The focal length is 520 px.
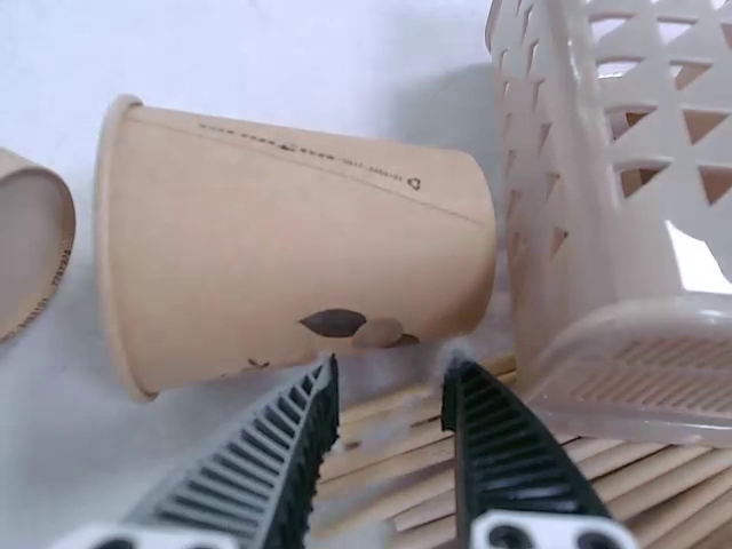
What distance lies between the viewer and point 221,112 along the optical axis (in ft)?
0.660

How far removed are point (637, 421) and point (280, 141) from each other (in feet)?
0.348

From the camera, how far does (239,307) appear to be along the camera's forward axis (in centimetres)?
10.3

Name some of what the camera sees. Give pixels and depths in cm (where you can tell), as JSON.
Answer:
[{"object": "basket", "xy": [618, 170]}, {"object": "paper cup", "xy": [299, 245], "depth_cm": 10.5}]

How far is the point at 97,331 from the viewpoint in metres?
0.158

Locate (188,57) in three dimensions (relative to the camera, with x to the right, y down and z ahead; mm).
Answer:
(-74, -90, 214)

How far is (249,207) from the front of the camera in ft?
0.338

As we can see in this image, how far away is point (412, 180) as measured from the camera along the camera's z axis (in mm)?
116

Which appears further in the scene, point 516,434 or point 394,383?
point 394,383

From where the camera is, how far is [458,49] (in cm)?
22.4

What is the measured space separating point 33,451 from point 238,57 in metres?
0.162

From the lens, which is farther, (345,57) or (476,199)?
(345,57)

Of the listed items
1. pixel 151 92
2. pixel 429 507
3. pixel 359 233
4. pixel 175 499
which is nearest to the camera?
pixel 175 499

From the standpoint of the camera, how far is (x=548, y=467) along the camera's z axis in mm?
86

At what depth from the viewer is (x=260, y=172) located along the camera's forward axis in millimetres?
106

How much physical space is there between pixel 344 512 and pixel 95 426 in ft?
0.241

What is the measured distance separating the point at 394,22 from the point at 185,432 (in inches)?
7.46

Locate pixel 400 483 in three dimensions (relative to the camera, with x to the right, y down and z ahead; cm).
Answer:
(0.9, 5.6, 14.0)
